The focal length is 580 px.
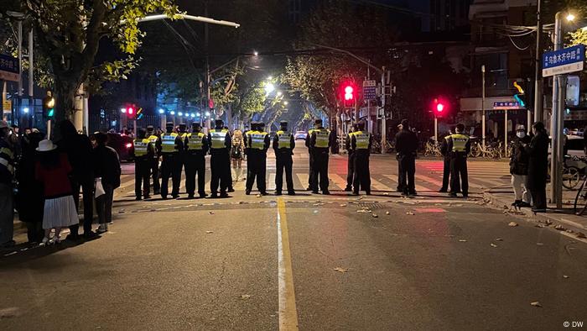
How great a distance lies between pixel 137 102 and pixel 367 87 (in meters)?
27.3

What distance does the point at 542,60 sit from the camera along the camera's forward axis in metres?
13.1

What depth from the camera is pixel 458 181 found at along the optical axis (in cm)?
1488

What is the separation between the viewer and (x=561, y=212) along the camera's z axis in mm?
11656

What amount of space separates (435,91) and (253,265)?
1681 inches

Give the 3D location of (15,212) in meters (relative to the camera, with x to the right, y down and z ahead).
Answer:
(-6.06, 1.03, 12.57)

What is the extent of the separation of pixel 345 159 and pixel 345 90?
3.97 metres

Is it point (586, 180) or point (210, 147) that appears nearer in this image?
point (586, 180)

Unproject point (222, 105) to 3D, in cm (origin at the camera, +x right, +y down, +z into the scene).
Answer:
(-668, -565, 5434)

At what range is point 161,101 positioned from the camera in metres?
65.8

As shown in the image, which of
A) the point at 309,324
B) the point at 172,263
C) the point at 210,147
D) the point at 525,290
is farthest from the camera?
the point at 210,147

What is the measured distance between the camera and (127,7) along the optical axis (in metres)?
12.5

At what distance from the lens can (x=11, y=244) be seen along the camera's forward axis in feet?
29.3

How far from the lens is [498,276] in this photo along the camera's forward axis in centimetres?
696

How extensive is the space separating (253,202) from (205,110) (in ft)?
107

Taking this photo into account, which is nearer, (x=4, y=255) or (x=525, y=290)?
(x=525, y=290)

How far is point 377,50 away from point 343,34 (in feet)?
12.1

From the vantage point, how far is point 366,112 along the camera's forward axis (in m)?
56.0

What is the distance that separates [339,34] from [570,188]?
30266 mm

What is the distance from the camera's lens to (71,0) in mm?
12617

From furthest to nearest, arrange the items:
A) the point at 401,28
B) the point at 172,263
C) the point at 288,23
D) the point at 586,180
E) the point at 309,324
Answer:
the point at 401,28 > the point at 288,23 > the point at 586,180 > the point at 172,263 > the point at 309,324

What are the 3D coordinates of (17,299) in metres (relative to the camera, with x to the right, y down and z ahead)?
(-2.91, 1.41, 6.07)

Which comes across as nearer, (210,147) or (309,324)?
(309,324)
